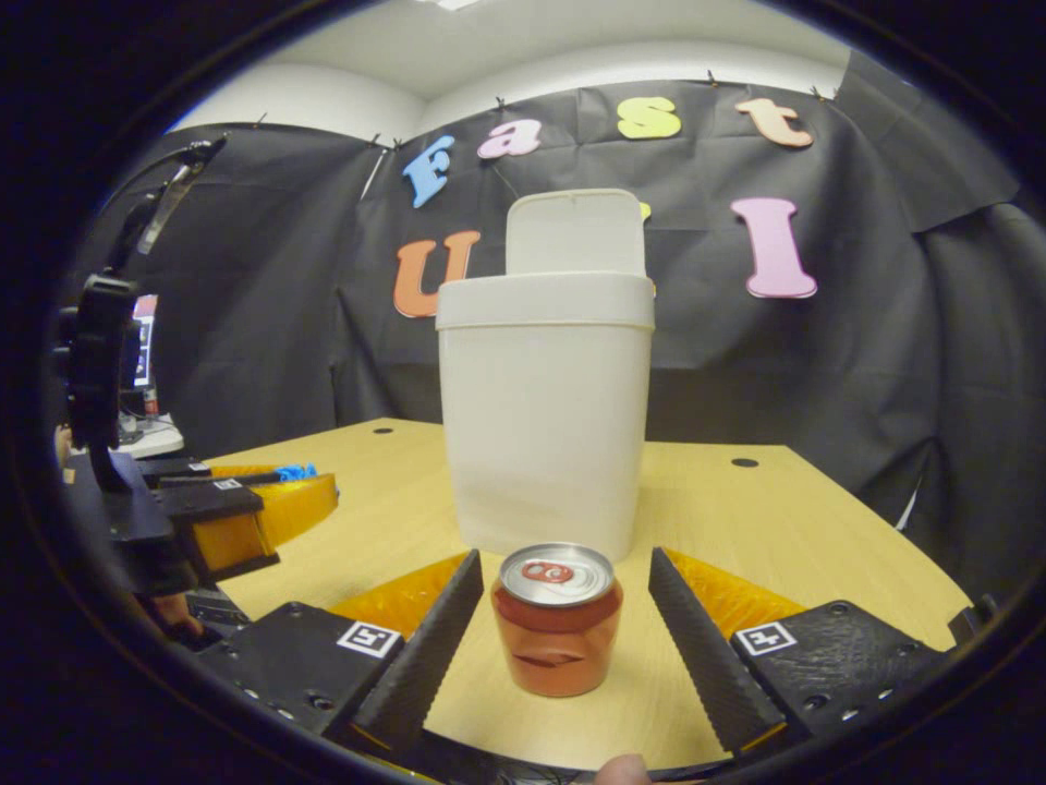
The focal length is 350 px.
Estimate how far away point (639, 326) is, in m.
0.270
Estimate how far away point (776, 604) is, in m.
0.082
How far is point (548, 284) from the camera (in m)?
0.264
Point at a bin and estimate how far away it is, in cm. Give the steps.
Pixel: (543, 425)
Edge pixels: (439, 376), (648, 376)
Apparent span = 648 - 439 = 209 px
Physical span ≈ 18.5 cm
Distance = focal length · physical span / apparent span = 350 · 18.5 / 209 = 31.0 cm
